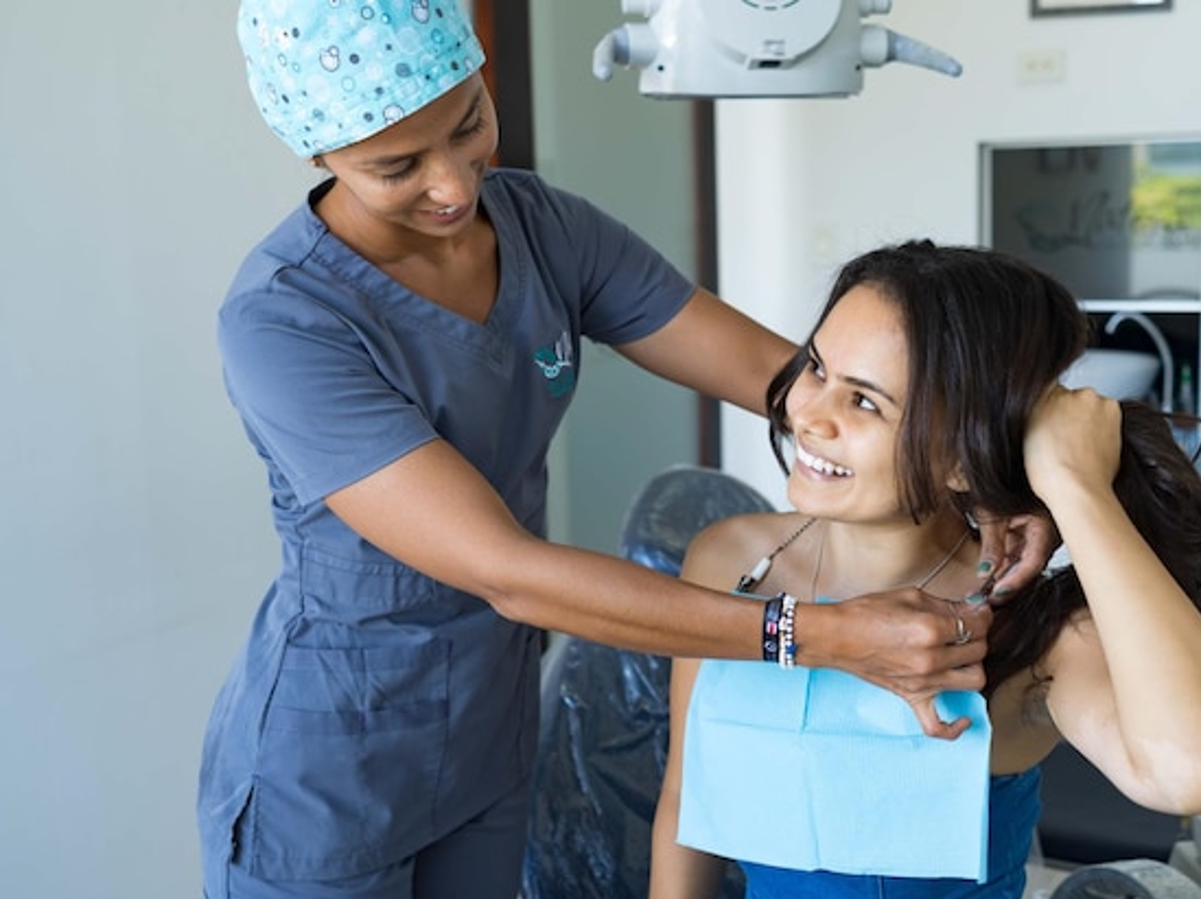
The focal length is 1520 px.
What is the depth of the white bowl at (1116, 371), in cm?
374.4
